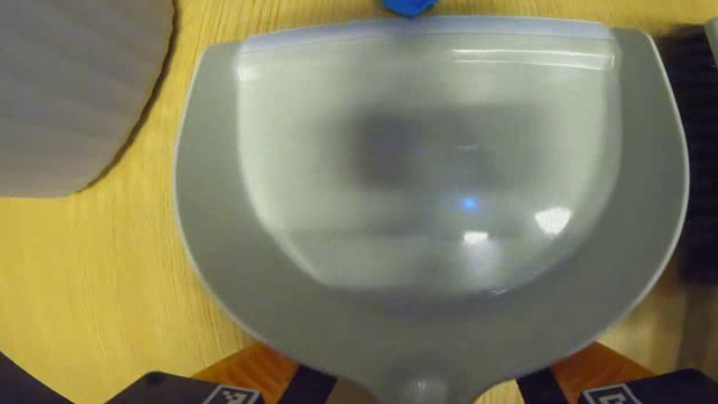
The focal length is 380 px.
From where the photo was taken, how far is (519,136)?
0.126 m

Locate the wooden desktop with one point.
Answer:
(63, 276)

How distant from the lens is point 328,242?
5.64 inches

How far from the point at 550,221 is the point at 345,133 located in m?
0.087

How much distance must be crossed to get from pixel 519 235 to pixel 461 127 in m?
0.051

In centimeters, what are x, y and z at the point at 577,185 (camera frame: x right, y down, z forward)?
(8.1, -0.6, 12.1)

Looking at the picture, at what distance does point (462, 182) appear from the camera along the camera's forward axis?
132mm

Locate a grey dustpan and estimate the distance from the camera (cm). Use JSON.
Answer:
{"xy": [422, 171], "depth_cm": 13.5}

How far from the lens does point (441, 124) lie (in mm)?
132

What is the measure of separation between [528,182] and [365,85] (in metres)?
0.075

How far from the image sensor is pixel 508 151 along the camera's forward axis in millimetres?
127

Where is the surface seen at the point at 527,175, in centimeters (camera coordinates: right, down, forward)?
(6.2, -1.1, 12.6)

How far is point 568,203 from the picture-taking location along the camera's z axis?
12.3 centimetres

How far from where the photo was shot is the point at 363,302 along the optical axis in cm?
13.6

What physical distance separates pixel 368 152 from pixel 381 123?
0.044ft

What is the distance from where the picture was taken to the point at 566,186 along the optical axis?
12.3 centimetres

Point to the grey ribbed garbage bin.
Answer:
(16, 79)
